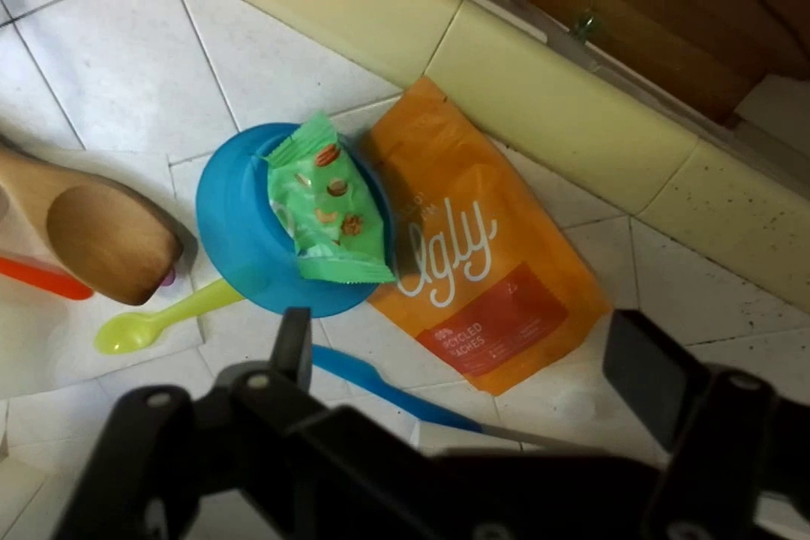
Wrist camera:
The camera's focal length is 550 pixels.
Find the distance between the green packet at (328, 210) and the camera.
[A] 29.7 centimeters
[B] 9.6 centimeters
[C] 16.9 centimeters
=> [A]
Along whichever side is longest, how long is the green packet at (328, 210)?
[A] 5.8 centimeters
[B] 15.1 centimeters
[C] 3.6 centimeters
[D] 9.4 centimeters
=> [D]
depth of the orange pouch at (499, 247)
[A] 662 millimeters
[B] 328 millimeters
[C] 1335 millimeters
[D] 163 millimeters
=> [B]
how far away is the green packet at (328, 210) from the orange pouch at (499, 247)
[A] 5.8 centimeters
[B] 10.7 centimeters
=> [B]
